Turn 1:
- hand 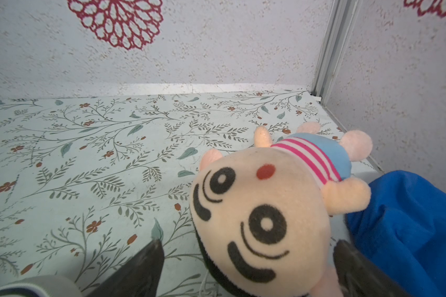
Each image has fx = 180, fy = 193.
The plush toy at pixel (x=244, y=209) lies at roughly 0.112 m from the camera.
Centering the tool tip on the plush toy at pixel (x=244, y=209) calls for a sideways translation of 0.004 m to the left.
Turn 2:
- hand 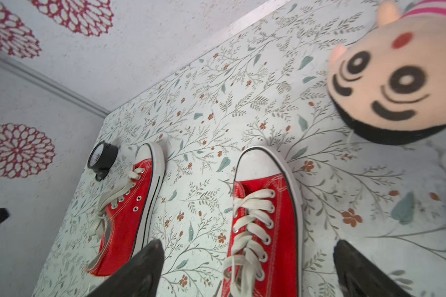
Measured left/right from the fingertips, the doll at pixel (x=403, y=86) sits 0.124 m to the right.
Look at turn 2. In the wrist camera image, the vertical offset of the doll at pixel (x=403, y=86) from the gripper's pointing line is 0.067 m up.
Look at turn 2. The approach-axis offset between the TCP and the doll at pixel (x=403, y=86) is 0.089 m.
